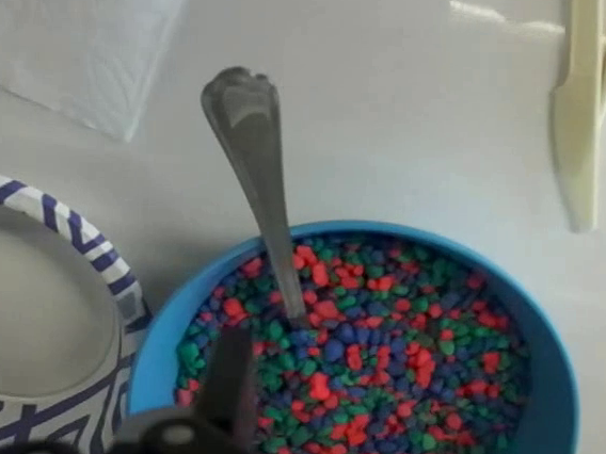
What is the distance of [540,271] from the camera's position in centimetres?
34.3

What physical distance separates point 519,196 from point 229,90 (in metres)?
0.16

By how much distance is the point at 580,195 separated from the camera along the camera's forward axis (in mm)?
326

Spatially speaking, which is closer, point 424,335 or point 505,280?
point 505,280

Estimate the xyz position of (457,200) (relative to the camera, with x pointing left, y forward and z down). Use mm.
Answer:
(-66, 334, -11)

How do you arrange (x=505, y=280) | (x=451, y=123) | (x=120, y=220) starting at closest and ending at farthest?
(x=505, y=280)
(x=451, y=123)
(x=120, y=220)

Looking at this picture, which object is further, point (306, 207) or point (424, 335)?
point (306, 207)

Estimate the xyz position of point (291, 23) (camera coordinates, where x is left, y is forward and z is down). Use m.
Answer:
(0.004, 0.314, -0.079)

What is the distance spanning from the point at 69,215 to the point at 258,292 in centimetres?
8.0

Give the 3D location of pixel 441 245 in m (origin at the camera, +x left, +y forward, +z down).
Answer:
(-0.048, 0.272, 0.007)

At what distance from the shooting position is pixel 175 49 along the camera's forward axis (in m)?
0.32

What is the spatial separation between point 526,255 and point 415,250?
7.2cm

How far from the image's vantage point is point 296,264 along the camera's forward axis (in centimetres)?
29.9

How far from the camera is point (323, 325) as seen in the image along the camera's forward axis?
1.011 ft

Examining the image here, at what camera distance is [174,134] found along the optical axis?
332mm

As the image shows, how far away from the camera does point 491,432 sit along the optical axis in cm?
32.9

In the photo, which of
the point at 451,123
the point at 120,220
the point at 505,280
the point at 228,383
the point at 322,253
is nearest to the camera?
the point at 228,383

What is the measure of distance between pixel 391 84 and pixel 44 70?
14.1 centimetres

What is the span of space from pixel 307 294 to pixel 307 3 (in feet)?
0.37

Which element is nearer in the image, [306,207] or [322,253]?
[322,253]

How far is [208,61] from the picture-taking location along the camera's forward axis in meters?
0.32

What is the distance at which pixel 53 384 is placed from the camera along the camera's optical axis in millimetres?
376

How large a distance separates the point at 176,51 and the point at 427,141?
0.353 ft
